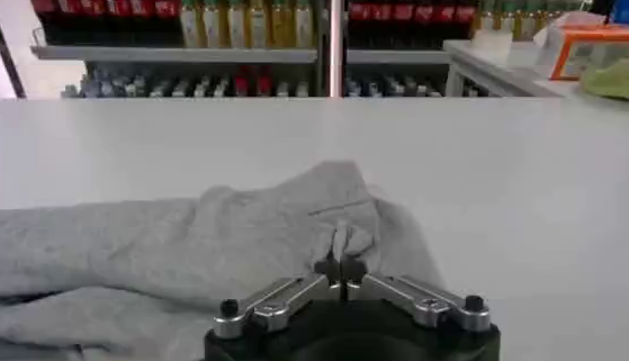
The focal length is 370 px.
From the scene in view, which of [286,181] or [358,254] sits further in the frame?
[286,181]

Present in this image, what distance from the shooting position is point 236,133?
42.9 centimetres

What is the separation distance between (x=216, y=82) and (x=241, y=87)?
17.3 centimetres

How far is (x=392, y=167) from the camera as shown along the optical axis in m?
0.363

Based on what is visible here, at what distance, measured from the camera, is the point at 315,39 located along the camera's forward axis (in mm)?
1255

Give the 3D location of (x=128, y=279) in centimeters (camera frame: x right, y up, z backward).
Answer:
(-11.5, -6.1, -23.4)

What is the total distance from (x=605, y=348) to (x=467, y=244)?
0.316ft

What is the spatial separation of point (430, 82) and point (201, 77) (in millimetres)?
903

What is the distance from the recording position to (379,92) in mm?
1392

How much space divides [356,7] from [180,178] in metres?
1.072

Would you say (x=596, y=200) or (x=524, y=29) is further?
(x=524, y=29)

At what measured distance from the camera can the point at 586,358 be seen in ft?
0.588

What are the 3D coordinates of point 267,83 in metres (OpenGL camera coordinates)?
(-0.166, 0.341, -1.334)

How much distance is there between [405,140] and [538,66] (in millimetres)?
510

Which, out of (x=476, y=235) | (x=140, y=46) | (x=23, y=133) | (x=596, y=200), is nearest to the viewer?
(x=476, y=235)

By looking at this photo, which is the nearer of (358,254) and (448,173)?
(358,254)

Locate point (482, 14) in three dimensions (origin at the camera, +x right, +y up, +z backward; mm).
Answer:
(568, 563, -1241)

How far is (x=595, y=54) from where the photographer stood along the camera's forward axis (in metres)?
0.673

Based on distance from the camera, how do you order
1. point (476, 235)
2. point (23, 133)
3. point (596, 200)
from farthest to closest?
1. point (23, 133)
2. point (596, 200)
3. point (476, 235)

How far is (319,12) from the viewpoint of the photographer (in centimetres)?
120.6

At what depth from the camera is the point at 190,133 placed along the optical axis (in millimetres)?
426

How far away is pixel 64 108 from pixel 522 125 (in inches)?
23.51

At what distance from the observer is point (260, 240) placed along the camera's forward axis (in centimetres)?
26.8
